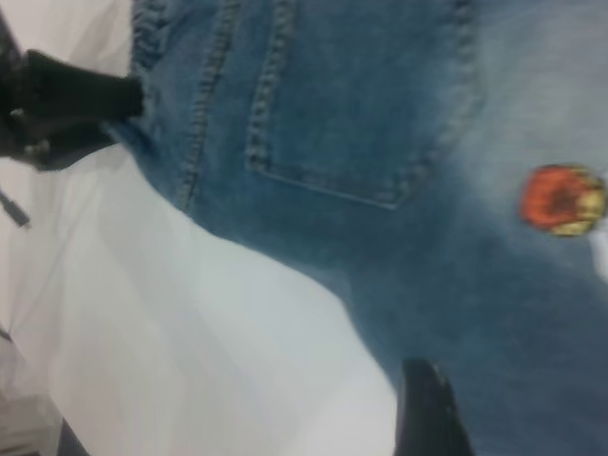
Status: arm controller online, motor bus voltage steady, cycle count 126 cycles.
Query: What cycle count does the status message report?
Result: The status message reports 126 cycles.
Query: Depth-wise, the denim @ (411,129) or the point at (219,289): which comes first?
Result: The denim @ (411,129) is the nearer one.
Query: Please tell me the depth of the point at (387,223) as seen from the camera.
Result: It's about 260 mm away.
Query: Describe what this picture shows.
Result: A blue denim item with stitched seams and a round red and yellow patch lies on a pale surface, with dark gripper parts at the edges of the view.
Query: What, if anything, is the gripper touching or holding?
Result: Blue denim fabric
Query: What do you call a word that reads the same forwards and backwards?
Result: A word that reads the same in both directions is called a palindrome.
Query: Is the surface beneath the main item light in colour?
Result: Yes, the surface is a pale, whitish colour.
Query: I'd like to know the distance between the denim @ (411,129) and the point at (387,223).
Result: 40 mm or so.
